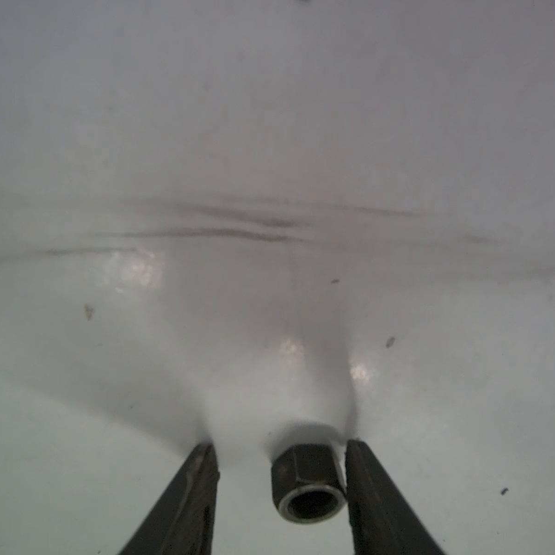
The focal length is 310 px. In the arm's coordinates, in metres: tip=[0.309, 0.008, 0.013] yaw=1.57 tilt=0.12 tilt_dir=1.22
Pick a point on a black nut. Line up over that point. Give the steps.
Black nut: at (308, 481)
Spot straight below the gripper: (269, 454)
Offset right in the picture ≈ 0.010 m
Offset up in the picture ≈ 0.001 m
Picture right, in the arm's axes = (cos(yaw), sin(yaw)) = (cos(1.57), sin(1.57)) = (0.001, 1.000)
Picture up, in the arm's axes = (-sin(yaw), cos(yaw)) = (-1.000, 0.001)
Move = offset right · picture right + offset up · picture up = 0.010 · (0.001, 1.000) + 0.001 · (-1.000, 0.001) = (-0.001, 0.010) m
New position = tip + move = (0.309, 0.008) + (-0.001, 0.010) = (0.308, 0.018) m
Distance to move = √((-0.001)² + 0.010²) = 0.010 m
Lined up before moving (within 0.02 m)? 0.010 < 0.02, so yes
